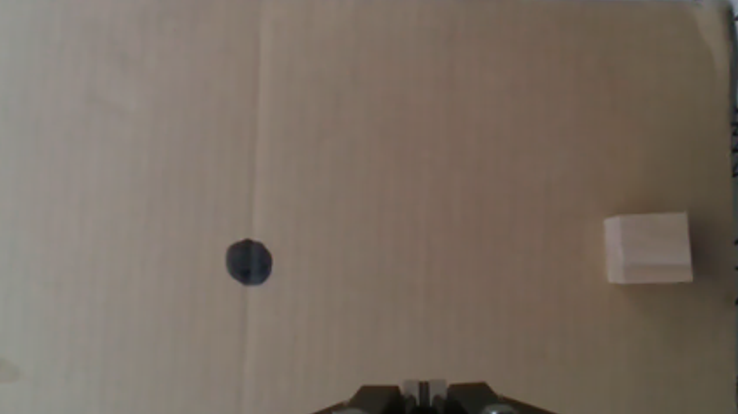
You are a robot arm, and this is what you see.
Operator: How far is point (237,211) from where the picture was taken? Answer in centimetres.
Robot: 32.7 cm
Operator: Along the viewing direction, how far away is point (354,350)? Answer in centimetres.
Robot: 32.4 cm
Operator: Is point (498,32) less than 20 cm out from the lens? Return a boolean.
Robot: false
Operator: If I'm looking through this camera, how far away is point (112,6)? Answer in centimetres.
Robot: 32.9 cm
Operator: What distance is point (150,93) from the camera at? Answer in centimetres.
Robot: 32.8 cm
